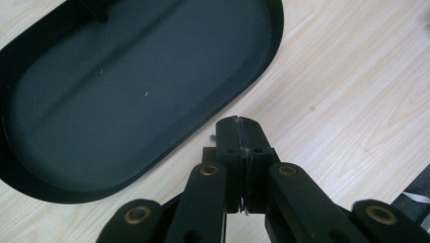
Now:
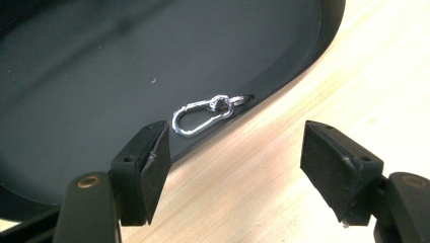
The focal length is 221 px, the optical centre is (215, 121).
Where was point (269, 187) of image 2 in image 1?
hidden
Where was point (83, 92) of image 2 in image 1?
[93, 108]
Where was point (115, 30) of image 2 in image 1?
[111, 57]
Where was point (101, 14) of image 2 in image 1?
[99, 45]
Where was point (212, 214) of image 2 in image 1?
hidden
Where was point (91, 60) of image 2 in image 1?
[96, 82]
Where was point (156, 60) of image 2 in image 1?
[146, 77]
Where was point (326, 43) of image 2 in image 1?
[272, 55]
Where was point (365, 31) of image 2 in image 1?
[306, 39]
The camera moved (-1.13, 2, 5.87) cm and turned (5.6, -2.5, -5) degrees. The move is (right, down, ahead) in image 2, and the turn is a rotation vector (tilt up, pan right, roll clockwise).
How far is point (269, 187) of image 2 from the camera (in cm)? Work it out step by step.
Match in image 1: hidden, so can't triangulate
Depth ~ 17.2 cm
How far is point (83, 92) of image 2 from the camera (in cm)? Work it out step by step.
Match in image 1: (93, 108)
Lens distortion: small
With the camera's turn undone = (93, 108) rotated by (-5.6, 2.5, 5) degrees = (106, 120)
Disparity in y = 120 - 92 = 28 px
Pixels from centre = 120 - 121 = -1 px
Depth = (focal length * move down - pixels from centre * move ahead) / disparity = (221 * 2 - (-1) * 5.87) / 28 = (442 - (-5.87)) / 28 = 447.87 / 28 = 16.0 cm
